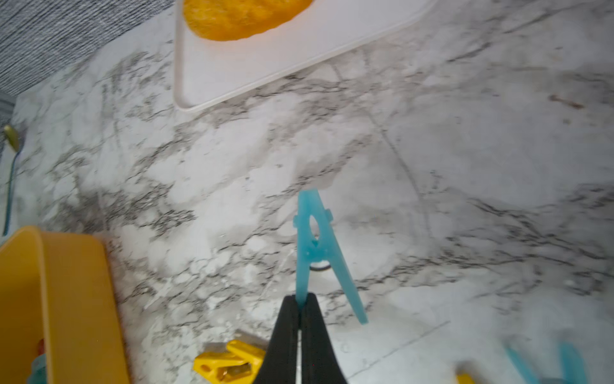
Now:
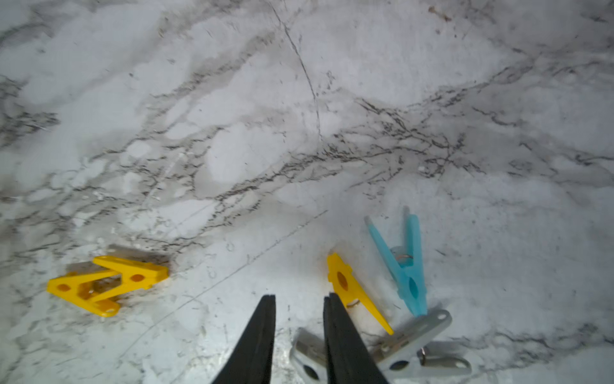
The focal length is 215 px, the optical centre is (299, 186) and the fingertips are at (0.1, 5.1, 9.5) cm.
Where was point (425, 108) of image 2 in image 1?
[562, 210]
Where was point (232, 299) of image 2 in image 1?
out of view
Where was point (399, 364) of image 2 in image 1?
out of view
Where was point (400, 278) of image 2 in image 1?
out of view
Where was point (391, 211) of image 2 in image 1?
[534, 332]
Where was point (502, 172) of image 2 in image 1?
out of view
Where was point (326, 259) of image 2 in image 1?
[453, 378]
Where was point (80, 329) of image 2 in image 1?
out of view
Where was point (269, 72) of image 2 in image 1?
[370, 172]
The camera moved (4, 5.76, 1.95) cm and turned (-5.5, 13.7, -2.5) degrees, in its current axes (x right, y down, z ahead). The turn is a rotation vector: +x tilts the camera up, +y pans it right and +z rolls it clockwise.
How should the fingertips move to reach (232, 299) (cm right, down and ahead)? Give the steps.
Same point in image 1: out of view, so can't triangulate
Depth by eye ≈ 15.3 cm
Right of the camera ≈ -4.7 cm
Down from the camera ≈ 7.5 cm
From the fingertips = (right, down, depth) − fingertips = (-4.7, 7.5, 15.3) − (0.1, 5.1, 9.5) = (-4.8, 2.4, 5.8) cm
Between the fingers? no
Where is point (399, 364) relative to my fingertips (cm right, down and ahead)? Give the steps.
Same point in image 1: out of view, so can't triangulate
Depth by eye ≈ 13.0 cm
Right of the camera ≈ 6.1 cm
Down from the camera ≈ 10.1 cm
From the fingertips = (right, down, depth) − fingertips = (6.1, 10.1, 13.0) − (0.1, 5.1, 9.5) = (6.0, 5.0, 3.5) cm
Between the fingers? no
